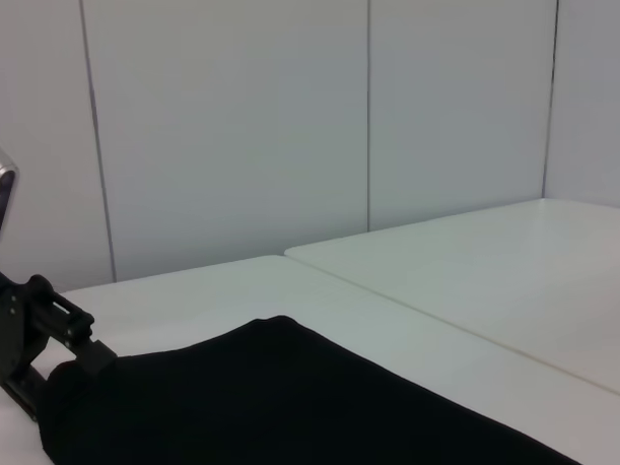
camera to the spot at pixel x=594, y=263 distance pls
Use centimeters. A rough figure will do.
76 centimeters

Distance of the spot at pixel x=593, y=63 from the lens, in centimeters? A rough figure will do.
104 centimeters

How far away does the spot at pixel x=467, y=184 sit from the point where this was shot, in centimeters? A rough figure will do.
107 centimeters

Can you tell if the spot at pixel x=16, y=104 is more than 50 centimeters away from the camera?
Yes

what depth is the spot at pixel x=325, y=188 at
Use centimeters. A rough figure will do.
92 centimeters

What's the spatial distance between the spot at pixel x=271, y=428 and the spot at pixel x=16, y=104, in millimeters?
504 millimeters

